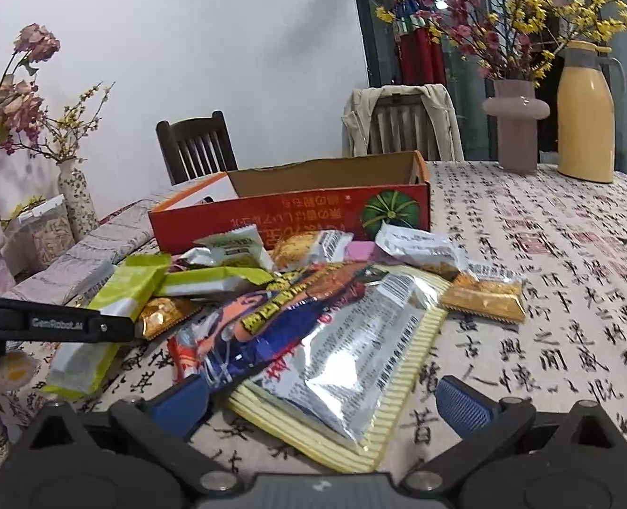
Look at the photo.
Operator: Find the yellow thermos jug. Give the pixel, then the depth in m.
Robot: column 586, row 116, 0.520 m
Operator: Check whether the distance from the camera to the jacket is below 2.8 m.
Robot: Yes.
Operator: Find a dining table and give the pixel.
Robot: column 581, row 257
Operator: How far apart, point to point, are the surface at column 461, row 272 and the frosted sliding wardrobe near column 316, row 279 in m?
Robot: Not visible.
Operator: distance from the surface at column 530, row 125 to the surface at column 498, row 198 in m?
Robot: 0.280 m.
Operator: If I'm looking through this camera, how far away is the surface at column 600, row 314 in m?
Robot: 0.201 m.
